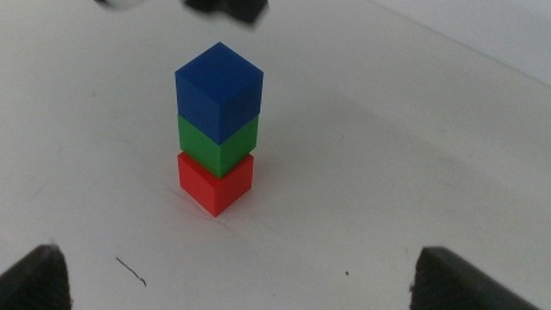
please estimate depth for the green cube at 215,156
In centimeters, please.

47.8cm.

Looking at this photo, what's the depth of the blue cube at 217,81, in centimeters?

43.7cm.

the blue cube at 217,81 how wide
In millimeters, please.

70mm.

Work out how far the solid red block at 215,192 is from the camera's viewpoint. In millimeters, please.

506mm.

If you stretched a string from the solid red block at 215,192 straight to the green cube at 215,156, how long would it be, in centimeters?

4.4cm.

